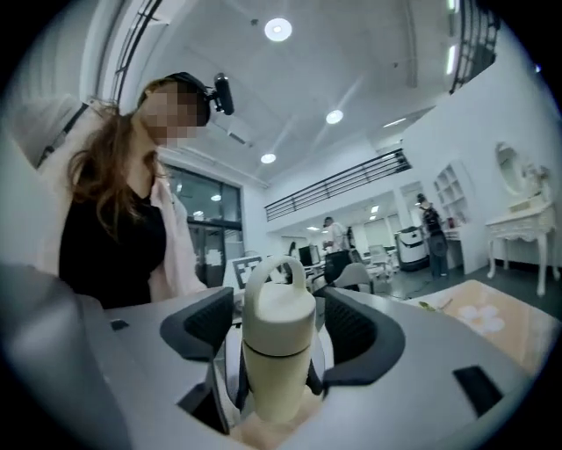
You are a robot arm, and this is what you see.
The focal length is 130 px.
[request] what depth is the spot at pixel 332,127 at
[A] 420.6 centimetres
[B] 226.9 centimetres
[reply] A
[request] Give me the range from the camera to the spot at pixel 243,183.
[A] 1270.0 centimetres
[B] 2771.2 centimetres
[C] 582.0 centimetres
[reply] C
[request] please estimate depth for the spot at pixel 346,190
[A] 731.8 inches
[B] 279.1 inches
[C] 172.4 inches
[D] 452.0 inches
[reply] C
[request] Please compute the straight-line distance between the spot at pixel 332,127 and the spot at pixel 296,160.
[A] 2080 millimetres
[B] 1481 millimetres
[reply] A
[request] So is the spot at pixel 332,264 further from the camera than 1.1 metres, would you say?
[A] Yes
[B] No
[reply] A
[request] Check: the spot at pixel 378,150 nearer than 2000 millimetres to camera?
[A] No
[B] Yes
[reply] A
